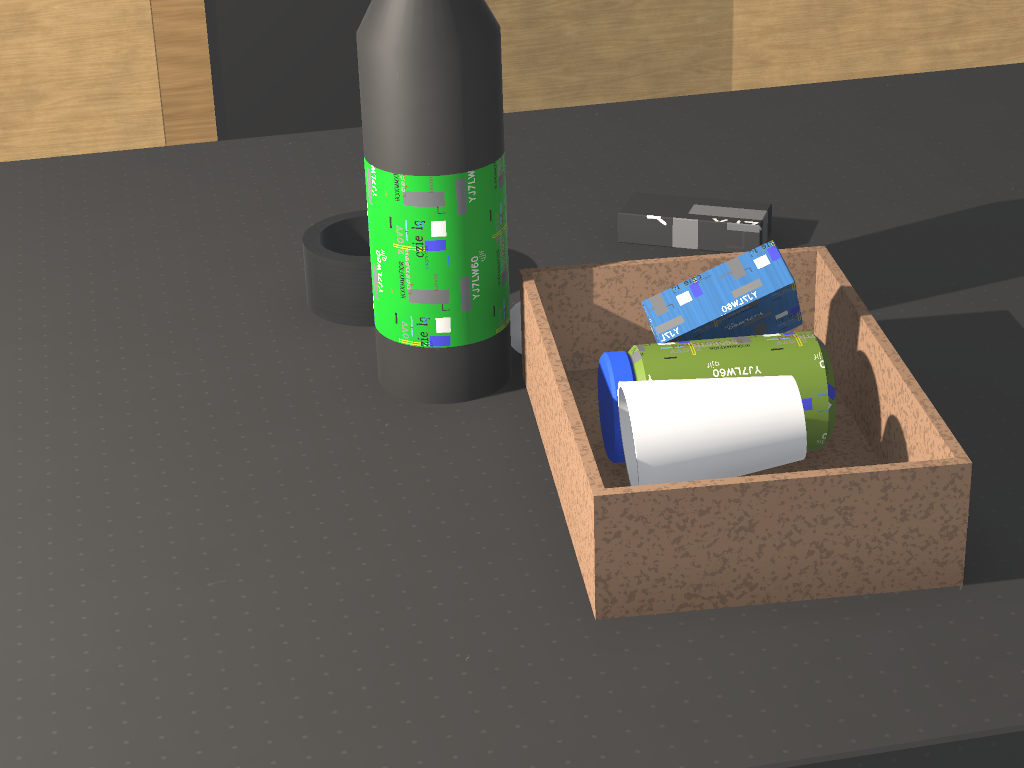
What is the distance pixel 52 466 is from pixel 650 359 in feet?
1.219

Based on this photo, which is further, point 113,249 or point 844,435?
point 113,249

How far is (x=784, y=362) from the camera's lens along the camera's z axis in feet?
4.000

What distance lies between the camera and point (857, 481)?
42.83 inches

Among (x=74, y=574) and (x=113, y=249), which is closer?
(x=74, y=574)

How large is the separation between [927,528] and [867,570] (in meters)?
0.039

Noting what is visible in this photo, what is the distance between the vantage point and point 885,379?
1.217m

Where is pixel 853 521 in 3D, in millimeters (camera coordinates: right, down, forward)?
(179, 72, 1098)

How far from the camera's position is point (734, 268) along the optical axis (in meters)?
1.244

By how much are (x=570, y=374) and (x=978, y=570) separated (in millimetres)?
330

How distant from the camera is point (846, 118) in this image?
1.804m

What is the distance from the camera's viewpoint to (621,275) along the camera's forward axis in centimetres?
134.3

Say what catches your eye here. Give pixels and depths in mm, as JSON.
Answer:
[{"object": "cup", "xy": [709, 427], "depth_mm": 1148}]

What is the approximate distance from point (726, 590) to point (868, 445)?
0.657 ft

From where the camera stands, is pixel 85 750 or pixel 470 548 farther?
pixel 470 548

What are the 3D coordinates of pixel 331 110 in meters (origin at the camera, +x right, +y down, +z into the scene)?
(-0.248, -0.377, 2.879)

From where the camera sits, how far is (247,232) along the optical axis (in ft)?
5.280

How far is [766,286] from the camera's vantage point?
1.236 m
